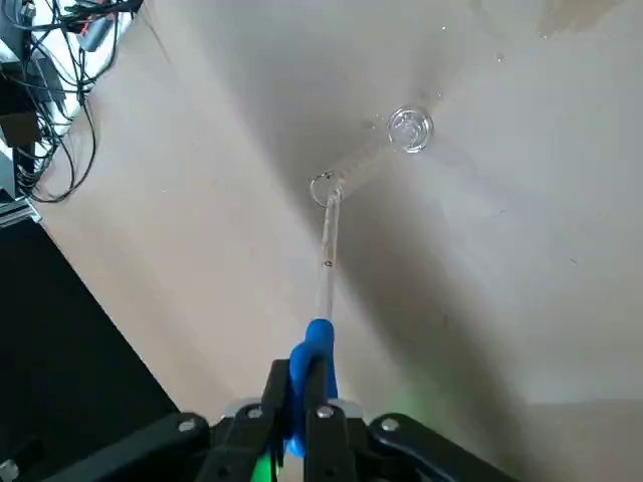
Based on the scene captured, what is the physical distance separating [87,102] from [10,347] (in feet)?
2.354

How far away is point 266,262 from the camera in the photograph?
2.474 ft

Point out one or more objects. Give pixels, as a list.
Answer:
- pipette [325,263]

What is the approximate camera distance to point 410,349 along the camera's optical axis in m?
0.674

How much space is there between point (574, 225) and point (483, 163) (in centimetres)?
12.9

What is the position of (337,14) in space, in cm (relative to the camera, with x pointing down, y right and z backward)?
(-28.7, 1.8, -48.5)

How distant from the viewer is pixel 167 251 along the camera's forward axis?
0.901 metres

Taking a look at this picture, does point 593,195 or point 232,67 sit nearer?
point 593,195

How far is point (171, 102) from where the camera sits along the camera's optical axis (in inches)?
27.12

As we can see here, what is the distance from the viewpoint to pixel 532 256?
502 mm

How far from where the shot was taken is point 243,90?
60.4cm

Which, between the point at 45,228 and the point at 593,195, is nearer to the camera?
the point at 593,195

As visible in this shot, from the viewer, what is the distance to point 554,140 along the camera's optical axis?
43.4cm

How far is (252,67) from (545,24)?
1.250 ft

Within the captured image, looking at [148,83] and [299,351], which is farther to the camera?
[148,83]

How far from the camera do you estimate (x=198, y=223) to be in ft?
2.628

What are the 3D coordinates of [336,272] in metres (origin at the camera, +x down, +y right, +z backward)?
(0.052, 0.023, -0.678)

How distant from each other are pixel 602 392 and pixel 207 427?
623 mm
